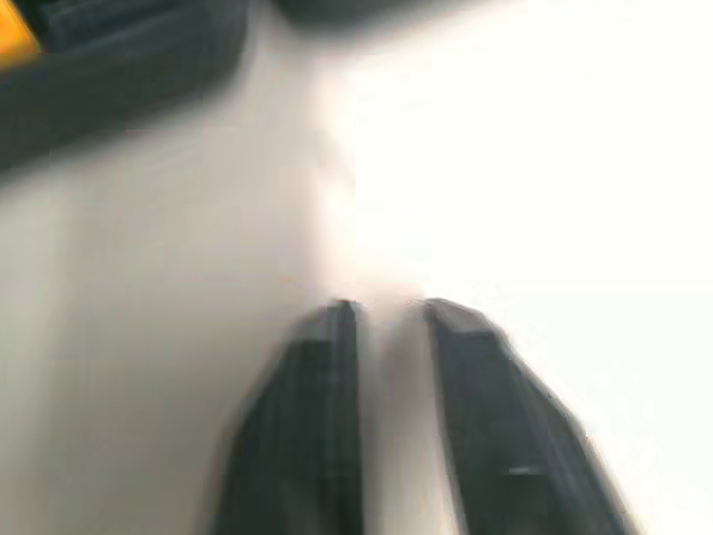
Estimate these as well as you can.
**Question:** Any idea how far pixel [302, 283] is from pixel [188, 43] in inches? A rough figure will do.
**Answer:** roughly 2 inches

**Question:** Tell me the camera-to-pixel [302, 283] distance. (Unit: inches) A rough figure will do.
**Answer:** roughly 4 inches

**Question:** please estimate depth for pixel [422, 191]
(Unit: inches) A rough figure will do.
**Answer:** roughly 4 inches

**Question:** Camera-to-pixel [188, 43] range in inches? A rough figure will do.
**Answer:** roughly 4 inches

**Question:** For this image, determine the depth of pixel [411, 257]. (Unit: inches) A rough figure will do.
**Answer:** roughly 4 inches

